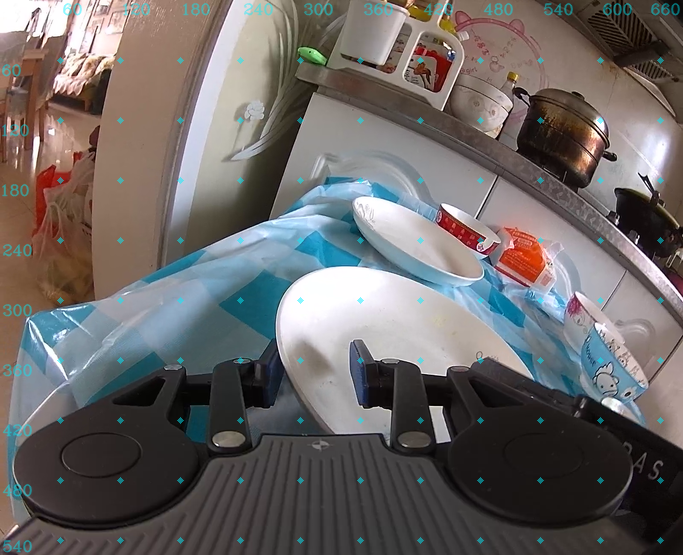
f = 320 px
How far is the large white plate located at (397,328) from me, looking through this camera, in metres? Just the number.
0.192
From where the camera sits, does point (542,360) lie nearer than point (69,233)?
yes
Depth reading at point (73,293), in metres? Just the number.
0.683
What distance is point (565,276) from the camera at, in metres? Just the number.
0.489
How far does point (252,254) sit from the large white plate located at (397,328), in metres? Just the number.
0.110
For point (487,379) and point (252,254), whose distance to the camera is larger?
point (252,254)
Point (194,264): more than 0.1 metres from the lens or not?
yes
